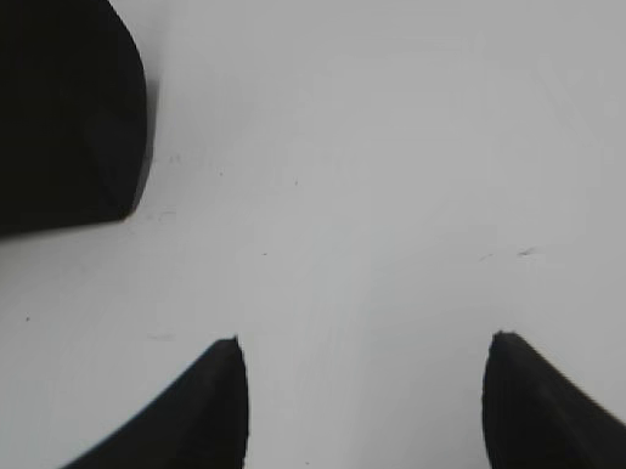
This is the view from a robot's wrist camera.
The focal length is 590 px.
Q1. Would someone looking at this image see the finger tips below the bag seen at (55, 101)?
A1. yes

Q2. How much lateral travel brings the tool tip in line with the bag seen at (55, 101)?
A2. left 17.5 centimeters

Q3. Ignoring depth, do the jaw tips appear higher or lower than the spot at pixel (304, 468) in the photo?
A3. higher

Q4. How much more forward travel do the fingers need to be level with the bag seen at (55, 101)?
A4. approx. 25.9 centimeters

